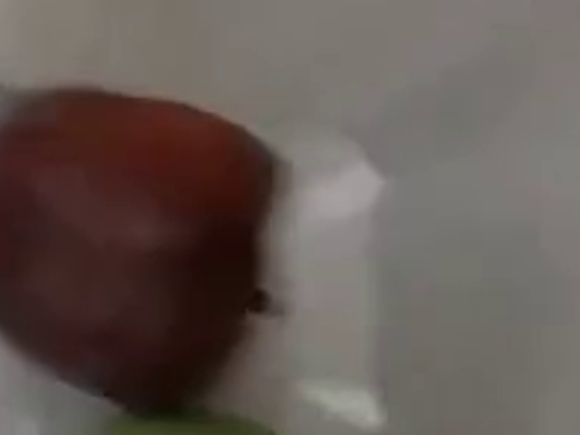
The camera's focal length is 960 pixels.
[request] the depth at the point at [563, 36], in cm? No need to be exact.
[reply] Around 31 centimetres.
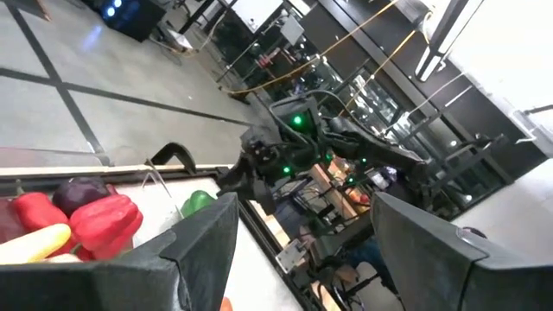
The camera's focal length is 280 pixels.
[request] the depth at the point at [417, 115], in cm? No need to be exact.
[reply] Around 383 centimetres.
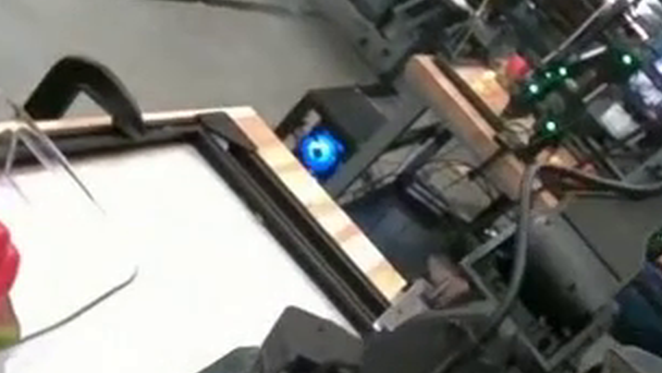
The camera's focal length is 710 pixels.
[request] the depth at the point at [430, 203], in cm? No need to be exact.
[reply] Around 293 centimetres.
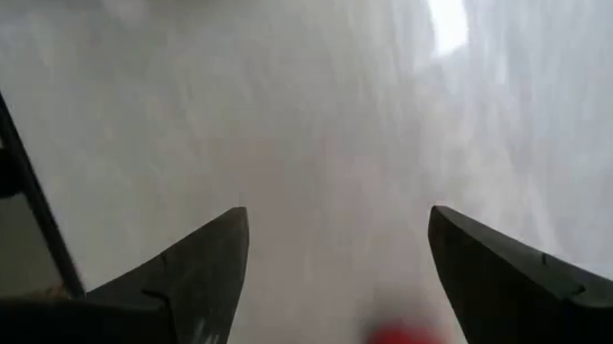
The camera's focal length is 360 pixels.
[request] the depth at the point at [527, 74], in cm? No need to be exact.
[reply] Around 24 centimetres.
